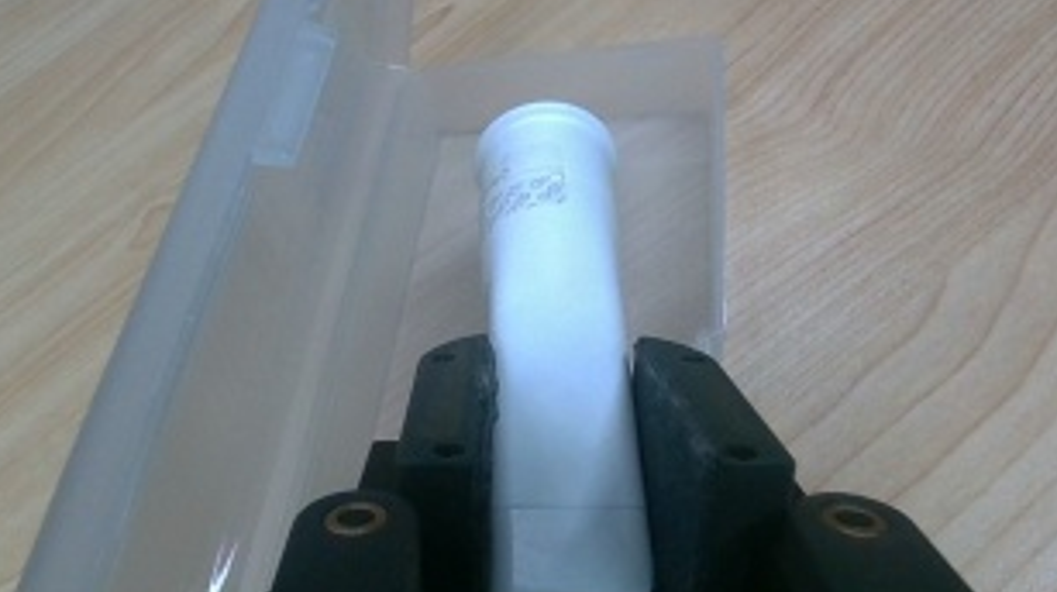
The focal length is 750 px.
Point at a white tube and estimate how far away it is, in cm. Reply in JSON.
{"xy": [556, 290], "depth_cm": 10.9}
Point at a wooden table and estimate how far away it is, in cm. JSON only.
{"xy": [969, 225], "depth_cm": 14.5}
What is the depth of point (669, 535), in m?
0.084
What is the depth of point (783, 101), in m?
0.171
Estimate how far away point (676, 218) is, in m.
0.162
